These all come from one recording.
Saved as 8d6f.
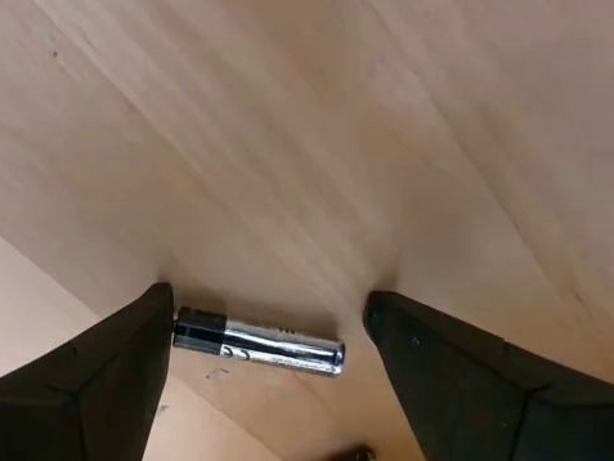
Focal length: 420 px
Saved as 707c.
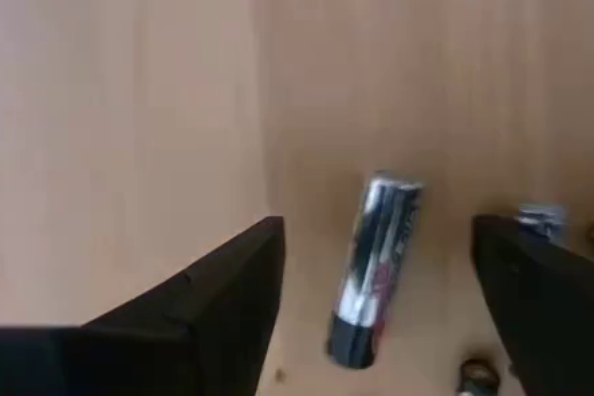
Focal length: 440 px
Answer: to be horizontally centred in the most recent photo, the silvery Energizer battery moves left.
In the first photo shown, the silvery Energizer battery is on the left.
